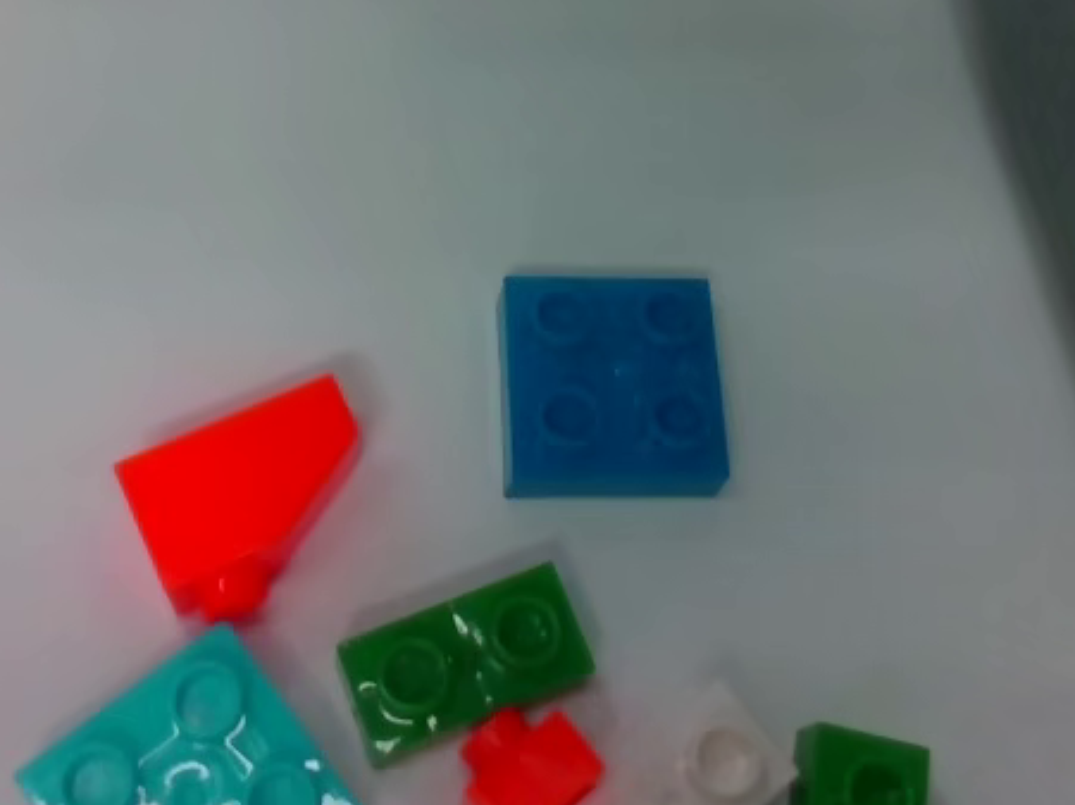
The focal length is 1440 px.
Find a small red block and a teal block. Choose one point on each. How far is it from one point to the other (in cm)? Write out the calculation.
Small red block: at (225, 494), depth ≈ 18.6 cm
Teal block: at (203, 744), depth ≈ 17.8 cm
Gap across the image ≈ 2.9 cm
Depth gap = 18.6 - 17.8 = 0.8 cm
Total distance = sqrt(gap across the image^2 + depth gap^2) = sqrt(2.9^2 + 0.8^2) = 3.0 cm
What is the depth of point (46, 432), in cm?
20.0
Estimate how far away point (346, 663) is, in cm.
18.5
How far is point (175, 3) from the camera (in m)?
0.231
